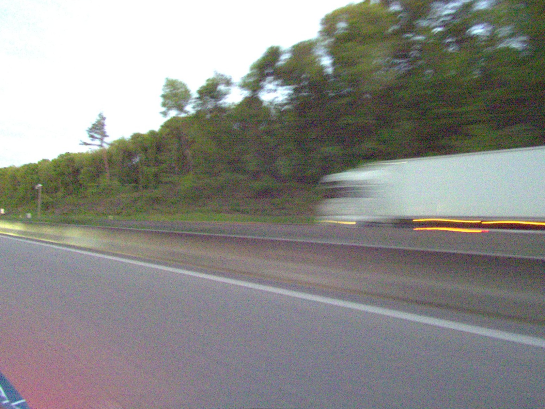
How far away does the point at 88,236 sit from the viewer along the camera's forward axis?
13.2 meters

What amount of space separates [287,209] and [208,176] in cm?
2640

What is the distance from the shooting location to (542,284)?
4.44 m

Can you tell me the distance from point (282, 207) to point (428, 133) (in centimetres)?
1725

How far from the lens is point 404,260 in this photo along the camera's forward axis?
556 centimetres

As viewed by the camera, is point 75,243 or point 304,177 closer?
point 75,243

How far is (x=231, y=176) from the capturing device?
49.7 metres

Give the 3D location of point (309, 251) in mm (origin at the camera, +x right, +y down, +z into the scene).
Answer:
(721, 889, 6643)

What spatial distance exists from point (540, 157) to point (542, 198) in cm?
154

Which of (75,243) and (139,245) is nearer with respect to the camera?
(139,245)

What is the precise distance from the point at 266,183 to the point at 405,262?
38.0 meters

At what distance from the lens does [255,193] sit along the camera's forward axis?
4412cm

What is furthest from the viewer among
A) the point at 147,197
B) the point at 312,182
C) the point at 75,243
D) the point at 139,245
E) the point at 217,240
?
the point at 147,197

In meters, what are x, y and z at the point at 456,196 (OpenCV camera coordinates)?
(8.11, -0.33, 15.34)

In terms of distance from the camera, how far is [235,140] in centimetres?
5470

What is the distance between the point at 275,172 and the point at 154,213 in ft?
67.6

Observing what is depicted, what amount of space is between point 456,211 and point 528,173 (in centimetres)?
292

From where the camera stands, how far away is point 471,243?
6.78 meters

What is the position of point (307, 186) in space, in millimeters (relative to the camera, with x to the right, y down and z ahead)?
(4073, -2078, 39903)

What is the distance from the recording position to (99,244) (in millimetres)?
12326

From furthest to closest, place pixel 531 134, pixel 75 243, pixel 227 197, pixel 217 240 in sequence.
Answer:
pixel 227 197 → pixel 531 134 → pixel 75 243 → pixel 217 240

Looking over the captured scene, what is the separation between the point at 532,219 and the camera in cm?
1366

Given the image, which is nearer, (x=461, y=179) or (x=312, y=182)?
(x=461, y=179)
